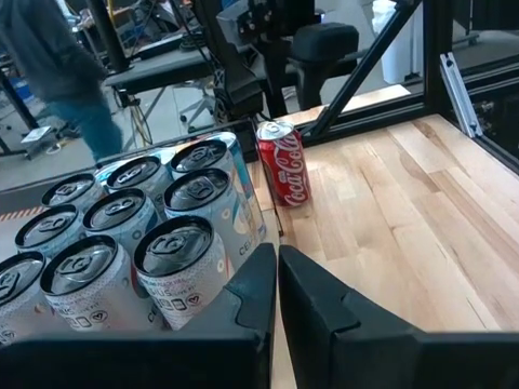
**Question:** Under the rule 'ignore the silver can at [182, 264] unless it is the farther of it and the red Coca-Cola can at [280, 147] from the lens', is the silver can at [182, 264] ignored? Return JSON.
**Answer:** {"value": "yes"}

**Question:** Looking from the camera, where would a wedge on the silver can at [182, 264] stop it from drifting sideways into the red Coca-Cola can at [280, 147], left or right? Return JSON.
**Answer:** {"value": "right"}

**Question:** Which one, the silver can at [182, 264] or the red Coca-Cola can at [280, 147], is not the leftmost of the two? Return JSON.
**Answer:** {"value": "the red Coca-Cola can"}

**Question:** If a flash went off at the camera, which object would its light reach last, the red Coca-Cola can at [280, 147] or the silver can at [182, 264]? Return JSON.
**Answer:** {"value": "the red Coca-Cola can"}

